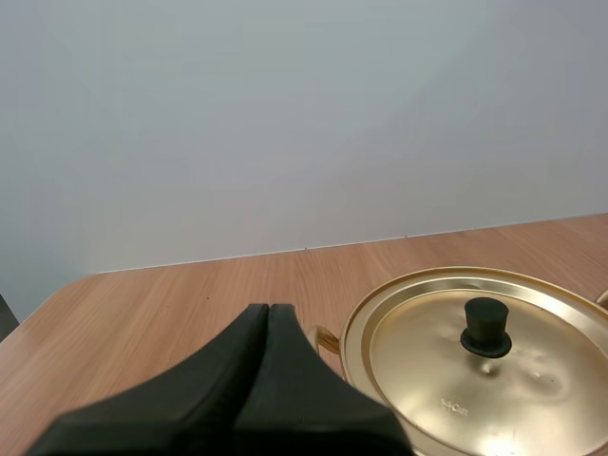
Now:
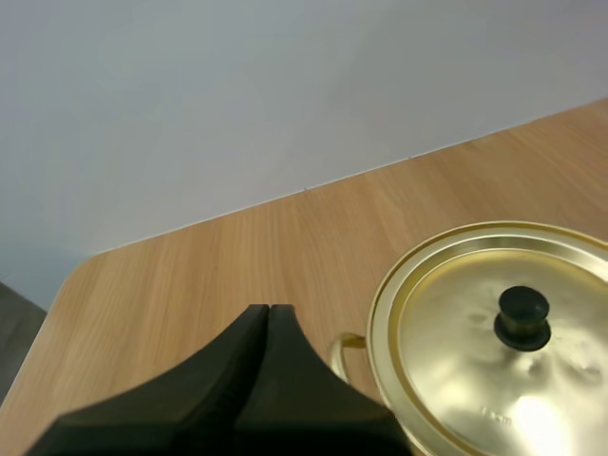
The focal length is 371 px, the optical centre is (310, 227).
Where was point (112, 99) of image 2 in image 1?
[160, 133]
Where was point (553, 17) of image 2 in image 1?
[531, 139]
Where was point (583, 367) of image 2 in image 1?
[539, 375]
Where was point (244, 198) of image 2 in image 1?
[248, 246]
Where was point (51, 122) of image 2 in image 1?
[104, 142]
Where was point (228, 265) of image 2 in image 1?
[219, 297]
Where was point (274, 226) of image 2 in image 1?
[270, 272]
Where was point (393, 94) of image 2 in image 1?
[396, 176]
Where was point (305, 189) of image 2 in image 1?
[305, 249]
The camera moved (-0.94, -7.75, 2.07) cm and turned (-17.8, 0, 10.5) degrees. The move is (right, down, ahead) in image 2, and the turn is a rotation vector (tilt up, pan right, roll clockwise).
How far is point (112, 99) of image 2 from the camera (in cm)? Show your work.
Same point in image 1: (160, 133)
Lens distortion: small
Corrected for the turn = (160, 133) rotated by (17.8, 0, -10.5) degrees = (113, 31)
Parallax in y = 31 - 99 = -68 px
Pixels from centre = 31 - 227 = -196 px
Depth = (focal length · move down - pixels from centre · move ahead) / parallax = (371 · (-7.75) - (-196) · 2.07) / (-68) = (-2875.25 - (-405.72)) / (-68) = -2469.53 / (-68) = 36.3 cm
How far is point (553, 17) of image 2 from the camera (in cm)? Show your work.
Same point in image 1: (531, 139)
Lens distortion: small
Corrected for the turn = (531, 139) rotated by (17.8, 0, -10.5) degrees = (531, -45)
Parallax in y = -45 - 17 = -62 px
Pixels from centre = -45 - 227 = -272 px
Depth = (focal length · move down - pixels from centre · move ahead) / parallax = (371 · (-7.75) - (-272) · 2.07) / (-62) = (-2875.25 - (-563.04)) / (-62) = -2312.21 / (-62) = 37.3 cm
